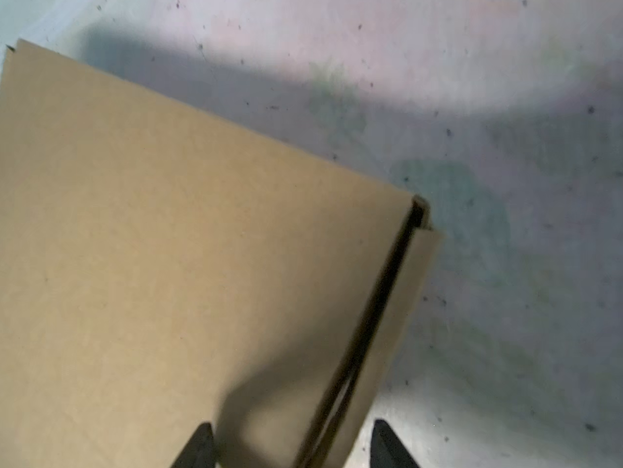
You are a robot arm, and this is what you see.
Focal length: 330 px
In the comparison between the spot at (433, 434) and the spot at (263, 61), the closer to the camera is the spot at (433, 434).
The picture puts the spot at (575, 51) at a depth of 4.2 inches.
The camera's distance to the spot at (227, 315) comes out to 3.9 inches.
Looking through the camera, the spot at (147, 442) is about 4.1 inches away.
The range from the camera to the spot at (70, 282) is 4.9 inches.
In camera coordinates, the spot at (427, 71) has a depth of 4.8 inches.
A string stretched from the spot at (263, 61) to the spot at (70, 282) would measure 4.6 inches.
